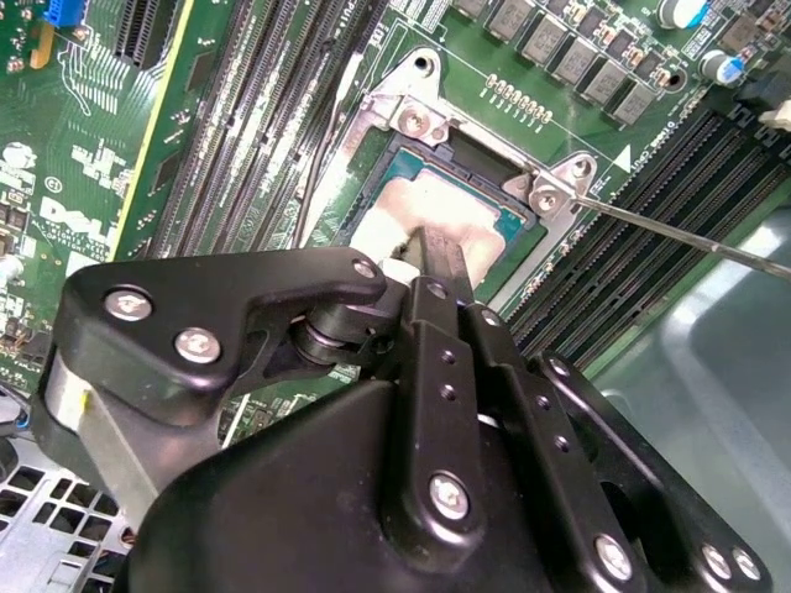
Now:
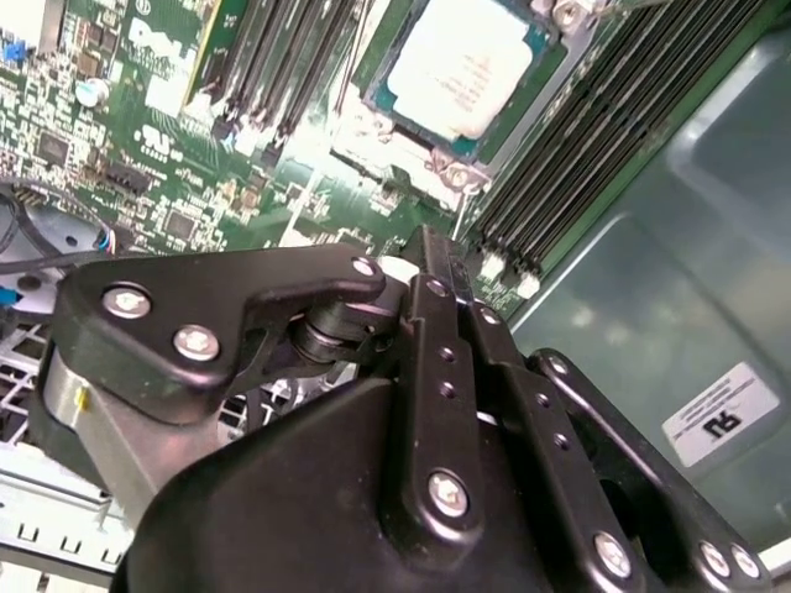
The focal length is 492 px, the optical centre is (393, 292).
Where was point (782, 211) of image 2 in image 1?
out of view
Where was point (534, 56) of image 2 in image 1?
[507, 239]
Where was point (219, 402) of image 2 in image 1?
on the gripper
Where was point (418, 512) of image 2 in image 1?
on the gripper
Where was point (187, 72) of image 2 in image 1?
[110, 248]
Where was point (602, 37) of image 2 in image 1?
[586, 219]
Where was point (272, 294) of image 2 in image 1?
on the gripper
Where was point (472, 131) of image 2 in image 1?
hidden
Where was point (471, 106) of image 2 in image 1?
hidden
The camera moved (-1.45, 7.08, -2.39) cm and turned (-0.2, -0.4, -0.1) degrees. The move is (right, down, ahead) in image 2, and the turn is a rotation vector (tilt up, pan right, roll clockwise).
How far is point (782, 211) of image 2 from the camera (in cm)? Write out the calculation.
In image 1: out of view, so can't triangulate
Estimated depth ≈ 14.5 cm
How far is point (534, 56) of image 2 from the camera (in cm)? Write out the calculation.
In image 1: (507, 239)
Lens distortion: small
With the camera's turn undone = (507, 239) rotated by (0.2, 0.4, 0.1) degrees = (511, 237)
Shift in y = 237 − 56 = 181 px
Pixels from centre = 237 − 292 = -55 px
Depth = (focal length × move down − pixels from centre × move ahead) / shift = (492 × 7.08 − (-55) × (-2.39)) / 181 = (3483.36 − 131.45) / 181 = 3351.91 / 181 = 18.5 cm
